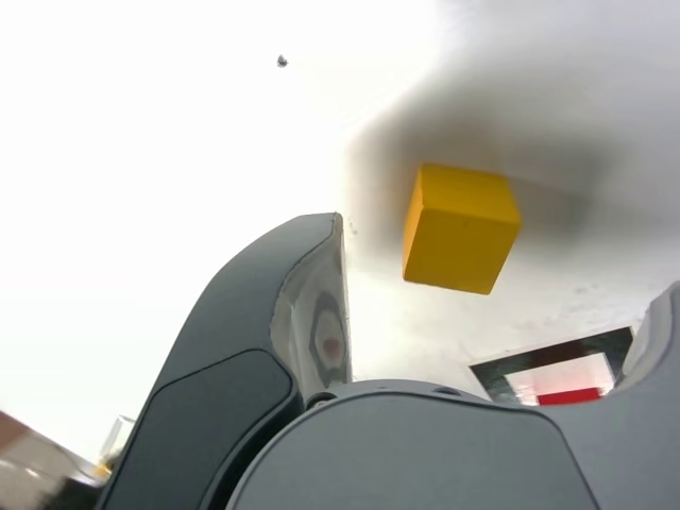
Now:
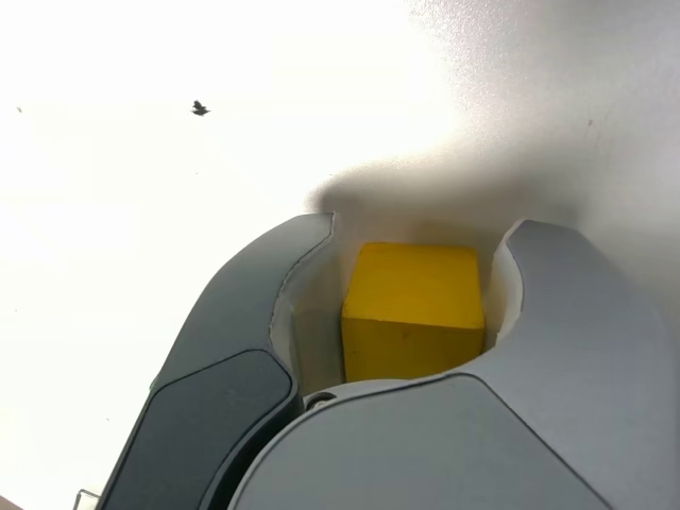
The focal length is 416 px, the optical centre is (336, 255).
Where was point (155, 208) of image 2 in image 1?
[232, 145]
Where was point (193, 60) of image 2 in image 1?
[281, 22]
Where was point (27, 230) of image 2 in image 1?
[110, 168]
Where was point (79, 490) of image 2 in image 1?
[118, 416]
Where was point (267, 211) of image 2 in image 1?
[326, 145]
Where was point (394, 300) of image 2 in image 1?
[436, 200]
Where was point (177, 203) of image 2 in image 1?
[252, 140]
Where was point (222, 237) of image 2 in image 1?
[286, 167]
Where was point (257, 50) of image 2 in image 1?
[333, 15]
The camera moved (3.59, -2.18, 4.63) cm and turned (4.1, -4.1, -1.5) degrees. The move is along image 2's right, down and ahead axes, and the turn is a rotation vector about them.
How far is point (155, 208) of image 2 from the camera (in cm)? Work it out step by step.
Same point in image 1: (232, 145)
Lens distortion: small
Corrected for the turn = (232, 145) rotated by (-4.1, 4.1, 1.5) degrees = (267, 175)
Disparity in x = 267 - 155 = 112 px
Pixels from centre = 267 - 336 = -69 px
Depth = (focal length * move right - pixels from centre * move ahead) / disparity = (416 * 3.59 - (-69) * 4.63) / 112 = (1493.44 - (-319.47)) / 112 = 1812.91 / 112 = 16.2 cm
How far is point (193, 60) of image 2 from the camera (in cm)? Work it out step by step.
Same point in image 1: (281, 22)
Lens distortion: small
Corrected for the turn = (281, 22) rotated by (-4.1, 4.1, 1.5) degrees = (318, 60)
Disparity in x = 318 - 193 = 125 px
Pixels from centre = 318 - 336 = -18 px
Depth = (focal length * move right - pixels from centre * move ahead) / disparity = (416 * 3.59 - (-18) * 4.63) / 125 = (1493.44 - (-83.34)) / 125 = 1576.78 / 125 = 12.6 cm
